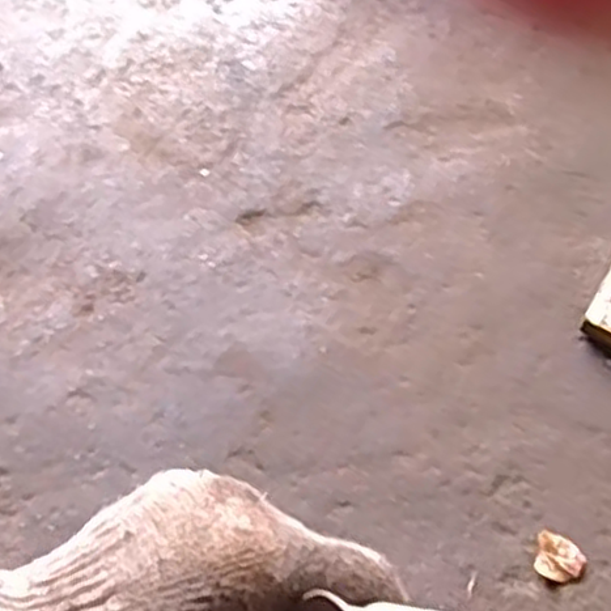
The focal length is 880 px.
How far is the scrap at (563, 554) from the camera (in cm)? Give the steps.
Opposite edges: (557, 533), (557, 586)
Physical span ≈ 4.4 cm
Apparent span = 586 - 533 = 53 px
Distance = focal length * physical span / apparent span = 880 * 4.4 / 53 = 73.1 cm
